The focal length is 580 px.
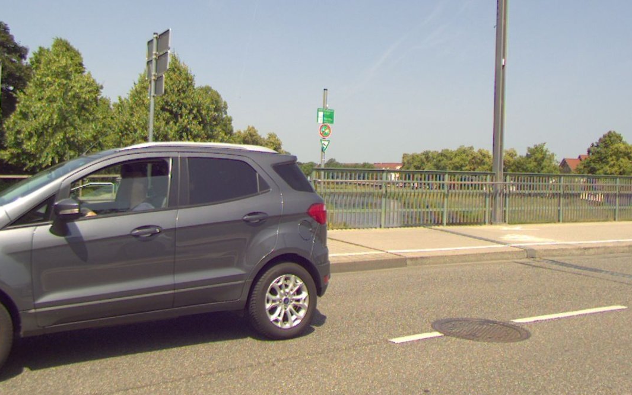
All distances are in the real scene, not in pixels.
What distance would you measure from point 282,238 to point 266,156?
74 cm

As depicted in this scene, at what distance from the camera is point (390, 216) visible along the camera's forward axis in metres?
13.9

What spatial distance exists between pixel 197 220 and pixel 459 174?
1115 cm

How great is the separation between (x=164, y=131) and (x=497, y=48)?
65.7ft

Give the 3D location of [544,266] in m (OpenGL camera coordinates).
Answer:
(3.56, -1.02, -9.76)

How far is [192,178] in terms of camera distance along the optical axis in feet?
17.1

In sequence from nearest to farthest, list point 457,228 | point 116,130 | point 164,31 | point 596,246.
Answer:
point 164,31 → point 596,246 → point 457,228 → point 116,130

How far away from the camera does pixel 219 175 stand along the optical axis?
5.24 m

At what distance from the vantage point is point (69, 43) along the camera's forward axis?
5775cm

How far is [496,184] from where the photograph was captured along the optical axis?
50.9 ft

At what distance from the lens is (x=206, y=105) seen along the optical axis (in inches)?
1273

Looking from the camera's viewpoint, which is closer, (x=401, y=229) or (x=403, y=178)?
(x=401, y=229)

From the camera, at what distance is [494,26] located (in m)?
15.3

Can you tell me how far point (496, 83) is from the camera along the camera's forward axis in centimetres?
1531

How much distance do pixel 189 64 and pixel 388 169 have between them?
21873mm

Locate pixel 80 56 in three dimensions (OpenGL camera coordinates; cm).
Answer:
(-2420, 1393, -5700)

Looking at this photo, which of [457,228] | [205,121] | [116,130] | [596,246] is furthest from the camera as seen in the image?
[116,130]

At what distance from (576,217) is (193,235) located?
14.9 metres

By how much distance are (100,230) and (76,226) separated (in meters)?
0.17

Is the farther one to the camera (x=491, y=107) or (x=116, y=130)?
(x=116, y=130)

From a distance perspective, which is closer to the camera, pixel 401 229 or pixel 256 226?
pixel 256 226

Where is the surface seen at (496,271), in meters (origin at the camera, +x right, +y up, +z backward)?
(2.58, -1.01, -8.89)

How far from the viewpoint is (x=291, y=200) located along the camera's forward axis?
5150 mm
